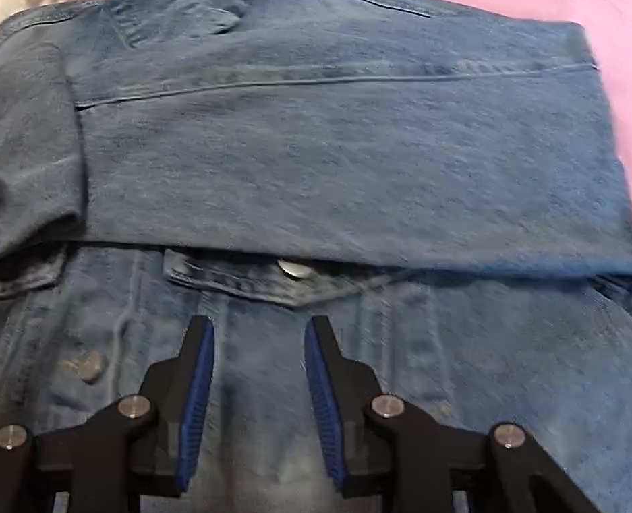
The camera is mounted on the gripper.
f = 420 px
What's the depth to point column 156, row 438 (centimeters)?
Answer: Close to 7.4cm.
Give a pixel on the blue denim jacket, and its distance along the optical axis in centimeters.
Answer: column 324, row 160, 21.8cm
